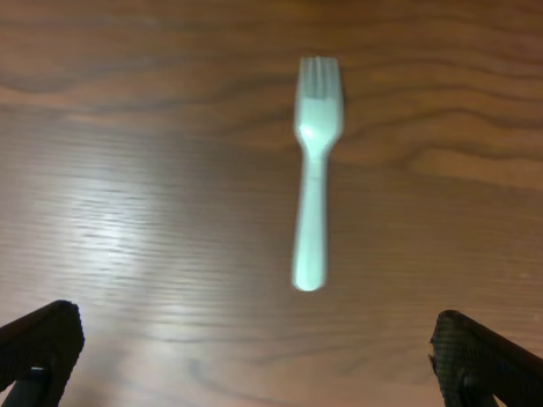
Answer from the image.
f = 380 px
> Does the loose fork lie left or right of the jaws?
Right
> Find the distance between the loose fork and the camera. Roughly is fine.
240 millimetres
